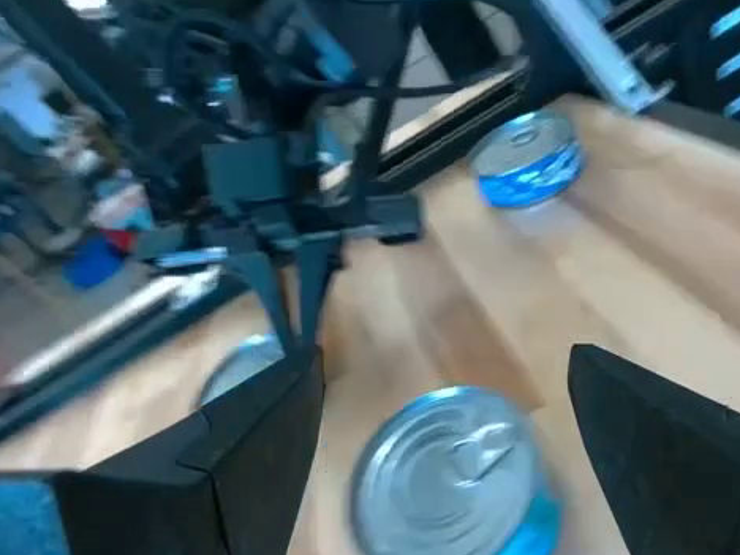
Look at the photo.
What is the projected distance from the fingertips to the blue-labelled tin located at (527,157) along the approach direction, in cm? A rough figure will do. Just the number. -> 29
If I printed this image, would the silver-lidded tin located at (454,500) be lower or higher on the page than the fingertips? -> lower
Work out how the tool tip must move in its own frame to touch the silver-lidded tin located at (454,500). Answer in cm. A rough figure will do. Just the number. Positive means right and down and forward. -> [1, 9, 6]
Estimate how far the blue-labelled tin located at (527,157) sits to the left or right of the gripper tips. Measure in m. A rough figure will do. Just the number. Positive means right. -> 0.08
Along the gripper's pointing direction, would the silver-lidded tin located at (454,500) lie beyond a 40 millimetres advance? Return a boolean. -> true
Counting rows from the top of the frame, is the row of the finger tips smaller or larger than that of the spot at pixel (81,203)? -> larger
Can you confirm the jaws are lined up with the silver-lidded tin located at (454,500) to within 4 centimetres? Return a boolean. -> false
